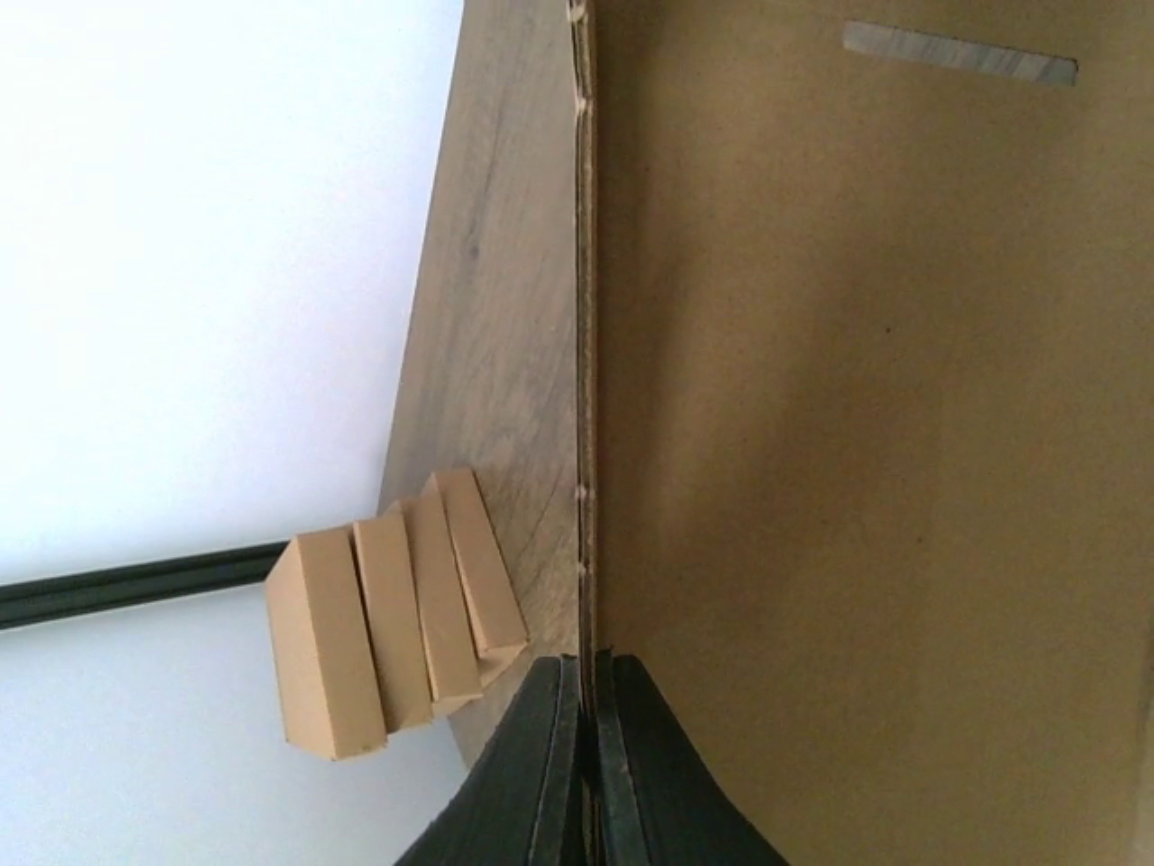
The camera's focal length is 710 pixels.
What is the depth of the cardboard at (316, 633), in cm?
40.4
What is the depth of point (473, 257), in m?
0.485
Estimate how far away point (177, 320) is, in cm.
54.8
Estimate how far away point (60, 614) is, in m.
0.655
